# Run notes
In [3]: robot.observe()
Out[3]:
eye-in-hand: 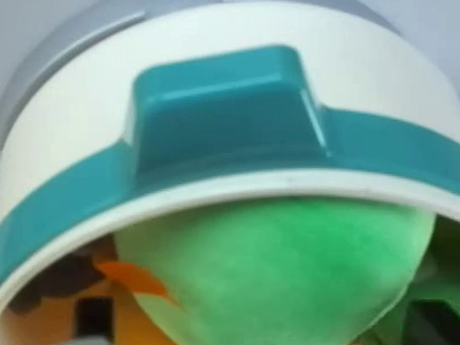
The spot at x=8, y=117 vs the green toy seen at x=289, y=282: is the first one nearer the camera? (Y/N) N
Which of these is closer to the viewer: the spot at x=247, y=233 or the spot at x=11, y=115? spot at x=247, y=233
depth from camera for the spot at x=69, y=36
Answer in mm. 212
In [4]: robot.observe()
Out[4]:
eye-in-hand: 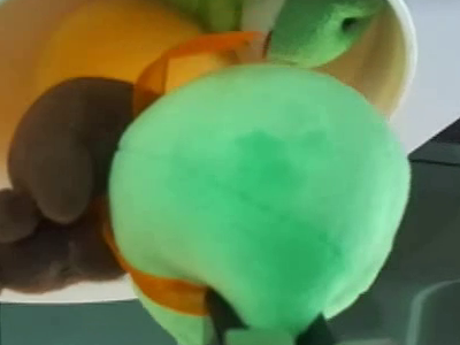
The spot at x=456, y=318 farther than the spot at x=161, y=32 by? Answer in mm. 2193
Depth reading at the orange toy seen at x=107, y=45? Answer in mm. 219
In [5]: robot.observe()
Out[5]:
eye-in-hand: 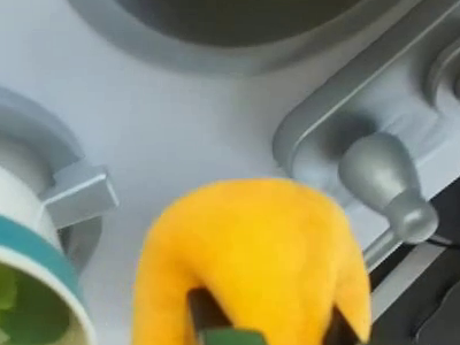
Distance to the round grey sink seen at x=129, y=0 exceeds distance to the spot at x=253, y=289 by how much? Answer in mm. 150
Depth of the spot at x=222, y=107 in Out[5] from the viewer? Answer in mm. 339
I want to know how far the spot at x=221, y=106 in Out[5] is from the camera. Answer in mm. 339
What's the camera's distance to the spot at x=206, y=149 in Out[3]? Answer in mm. 152
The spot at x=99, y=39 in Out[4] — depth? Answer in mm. 221
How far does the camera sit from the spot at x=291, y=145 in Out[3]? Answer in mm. 151
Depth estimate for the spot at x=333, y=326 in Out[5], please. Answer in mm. 156
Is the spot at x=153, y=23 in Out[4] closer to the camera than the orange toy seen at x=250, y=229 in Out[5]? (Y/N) N
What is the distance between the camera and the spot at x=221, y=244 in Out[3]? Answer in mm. 157
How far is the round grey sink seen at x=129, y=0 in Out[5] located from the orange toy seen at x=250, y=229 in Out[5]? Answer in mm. 163
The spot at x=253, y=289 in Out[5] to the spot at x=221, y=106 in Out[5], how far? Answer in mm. 197
